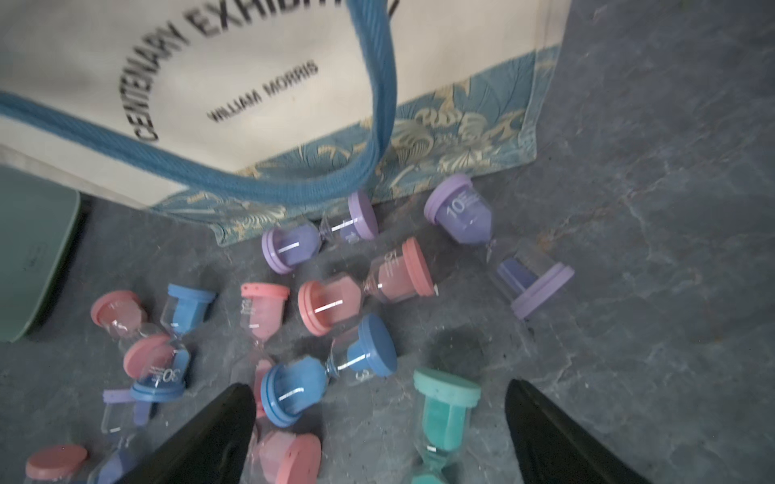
If a robot wrongly reported which side of the blue hourglass at [327, 373] the teal hourglass at [445, 412] is on, what did it report, right or left?
=> Left.
Picture this frame reflected across its vertical center line. On which side of the teal hourglass at [445, 412], right or left, does the blue hourglass at [327, 373] land?
=> Right.
To centre the canvas bag at [105, 51], which direction would be counterproductive to pan, right or left?
=> Right.
